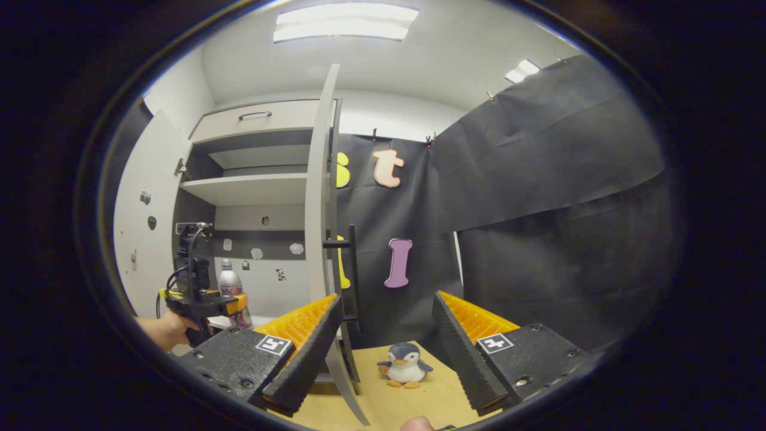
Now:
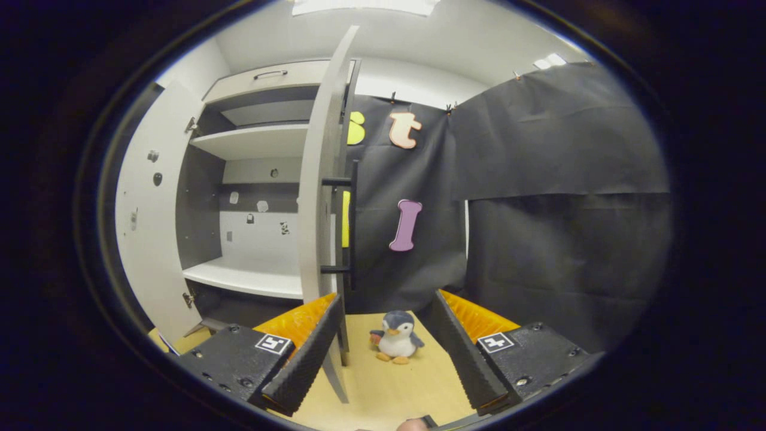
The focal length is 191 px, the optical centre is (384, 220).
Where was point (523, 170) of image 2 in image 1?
[506, 195]
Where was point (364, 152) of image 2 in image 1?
[352, 195]
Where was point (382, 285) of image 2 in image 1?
[383, 322]
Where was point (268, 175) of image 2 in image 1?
[260, 222]
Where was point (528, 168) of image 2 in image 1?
[511, 192]
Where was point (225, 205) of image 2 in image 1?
[220, 251]
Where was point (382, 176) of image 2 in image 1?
[371, 216]
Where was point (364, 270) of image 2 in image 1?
[363, 309]
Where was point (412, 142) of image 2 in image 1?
[396, 180]
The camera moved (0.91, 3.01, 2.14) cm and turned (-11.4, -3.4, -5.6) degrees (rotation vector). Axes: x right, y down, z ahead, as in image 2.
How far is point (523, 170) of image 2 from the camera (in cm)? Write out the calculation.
In image 1: (506, 195)
Lens distortion: too large to triangulate
Depth by eye: about 57.2 cm
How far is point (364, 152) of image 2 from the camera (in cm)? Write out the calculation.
In image 1: (352, 195)
Lens distortion: too large to triangulate
Depth by eye: about 92.6 cm
